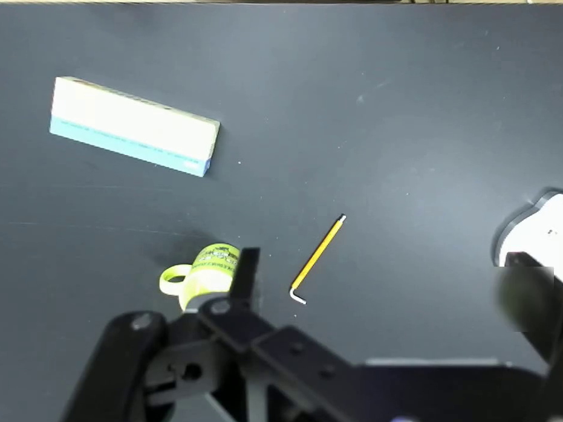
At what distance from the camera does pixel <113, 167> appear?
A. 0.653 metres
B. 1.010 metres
A
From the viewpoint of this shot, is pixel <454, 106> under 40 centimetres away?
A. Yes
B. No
B
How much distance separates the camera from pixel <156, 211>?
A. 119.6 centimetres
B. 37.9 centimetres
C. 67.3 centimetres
C
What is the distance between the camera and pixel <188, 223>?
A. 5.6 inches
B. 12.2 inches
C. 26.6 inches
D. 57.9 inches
C
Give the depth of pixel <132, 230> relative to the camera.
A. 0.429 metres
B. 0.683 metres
B
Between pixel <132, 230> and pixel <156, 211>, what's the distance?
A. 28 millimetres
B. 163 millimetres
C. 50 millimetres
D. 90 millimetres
C
